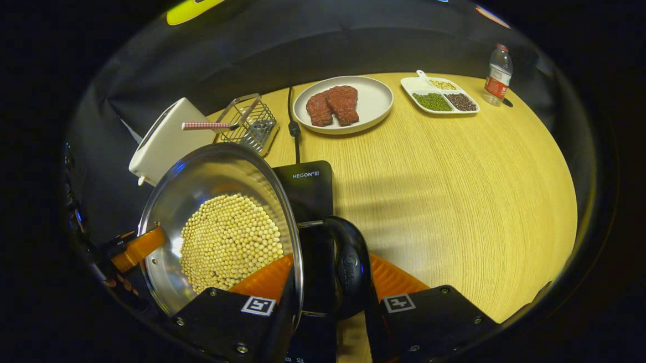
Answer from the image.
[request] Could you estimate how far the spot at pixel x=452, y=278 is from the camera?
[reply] The camera is 15.3 centimeters from the spot at pixel x=452, y=278.
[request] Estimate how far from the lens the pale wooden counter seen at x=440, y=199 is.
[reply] It's 21.3 centimeters away.
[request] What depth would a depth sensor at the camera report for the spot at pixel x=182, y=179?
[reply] About 18.7 centimeters from the camera.
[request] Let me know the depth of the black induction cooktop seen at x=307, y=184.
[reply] Somewhere near 20.6 centimeters.
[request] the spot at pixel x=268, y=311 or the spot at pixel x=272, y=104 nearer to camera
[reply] The spot at pixel x=268, y=311 is closer.
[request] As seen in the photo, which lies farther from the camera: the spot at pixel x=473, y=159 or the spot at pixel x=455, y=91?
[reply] That's the spot at pixel x=455, y=91.
